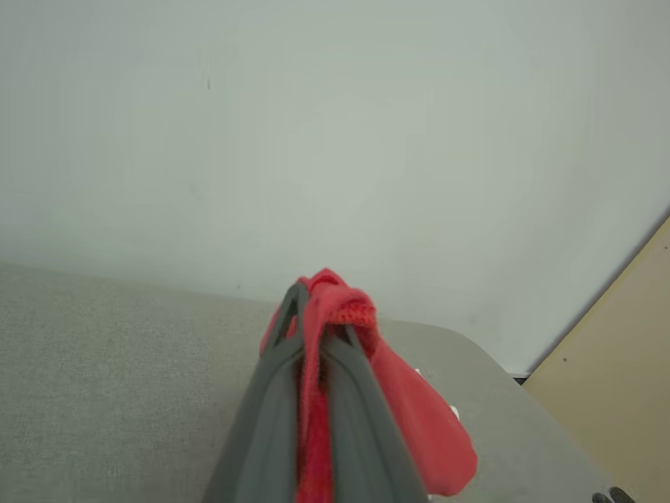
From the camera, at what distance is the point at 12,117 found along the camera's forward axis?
389 millimetres

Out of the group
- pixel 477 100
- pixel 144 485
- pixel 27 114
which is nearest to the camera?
pixel 144 485

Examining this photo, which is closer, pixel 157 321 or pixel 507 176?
pixel 157 321

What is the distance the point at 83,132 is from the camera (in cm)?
43.4

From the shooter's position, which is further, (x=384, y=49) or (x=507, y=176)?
(x=507, y=176)

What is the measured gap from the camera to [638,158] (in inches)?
39.86

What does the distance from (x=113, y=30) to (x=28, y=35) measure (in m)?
0.098

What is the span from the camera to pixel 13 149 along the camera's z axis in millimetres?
407

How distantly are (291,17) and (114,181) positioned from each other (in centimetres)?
35.9

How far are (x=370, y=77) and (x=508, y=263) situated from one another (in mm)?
635

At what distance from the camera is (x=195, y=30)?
0.433 meters

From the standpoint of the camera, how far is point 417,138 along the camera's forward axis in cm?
67.7

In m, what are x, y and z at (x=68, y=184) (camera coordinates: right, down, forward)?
(-0.393, -0.098, 0.460)

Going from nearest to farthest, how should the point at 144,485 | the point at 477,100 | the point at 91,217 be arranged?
the point at 144,485
the point at 91,217
the point at 477,100

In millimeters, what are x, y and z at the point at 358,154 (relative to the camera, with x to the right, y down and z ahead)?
(42, -182, 644)

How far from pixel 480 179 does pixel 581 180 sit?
36.2 centimetres

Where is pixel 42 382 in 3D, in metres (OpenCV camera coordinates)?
(-0.203, 0.092, 0.215)

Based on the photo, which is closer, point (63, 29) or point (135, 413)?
point (135, 413)

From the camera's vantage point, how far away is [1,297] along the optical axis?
25.6 centimetres

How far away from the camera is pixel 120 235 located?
20.94 inches

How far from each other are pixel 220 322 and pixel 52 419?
175 millimetres

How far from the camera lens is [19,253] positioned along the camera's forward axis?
47.6cm

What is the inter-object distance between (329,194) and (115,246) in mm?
390
